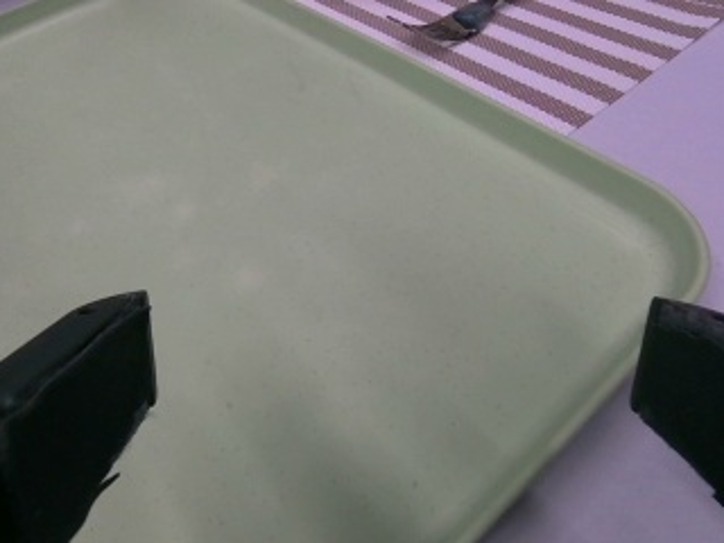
1. What's the camera's distance to the spot at pixel (605, 317) in centimeters? Digits only.
15.3
2. What's the camera's distance to the spot at pixel (609, 385) in centimeters? Digits only.
13.2
3. What's the camera's distance to the spot at pixel (507, 127) in centimeters? Digits only.
19.9
4. What's the camera's distance to the spot at pixel (403, 152) in centimeters? Digits only.
20.3
5. What's the camera's distance to the spot at pixel (433, 401) in centimeters? Digits only.
14.1
